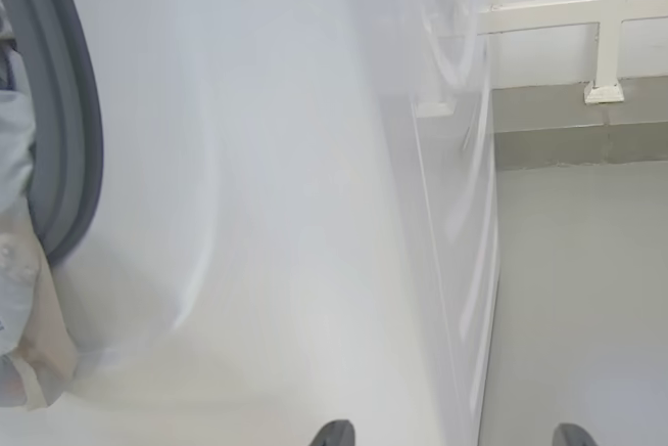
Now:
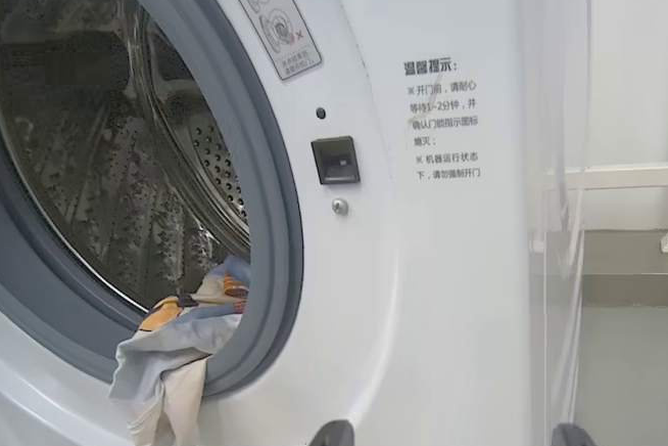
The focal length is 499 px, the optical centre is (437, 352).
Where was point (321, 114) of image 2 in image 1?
out of view
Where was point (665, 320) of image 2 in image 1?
[590, 178]
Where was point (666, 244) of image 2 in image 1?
[589, 94]
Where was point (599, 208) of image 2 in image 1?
[513, 60]
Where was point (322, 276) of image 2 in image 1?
[114, 78]
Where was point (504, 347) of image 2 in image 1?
[350, 141]
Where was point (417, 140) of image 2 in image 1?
out of view
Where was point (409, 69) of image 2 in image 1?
out of view
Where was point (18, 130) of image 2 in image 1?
out of view
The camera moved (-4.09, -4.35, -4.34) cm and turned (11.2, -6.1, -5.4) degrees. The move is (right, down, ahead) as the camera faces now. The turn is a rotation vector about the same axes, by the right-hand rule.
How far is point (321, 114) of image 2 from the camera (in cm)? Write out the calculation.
In image 1: out of view, so can't triangulate
Estimated depth ≈ 23.5 cm
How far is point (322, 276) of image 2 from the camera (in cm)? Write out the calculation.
In image 1: (114, 78)
Lens distortion: too large to triangulate
Estimated depth ≈ 28.9 cm
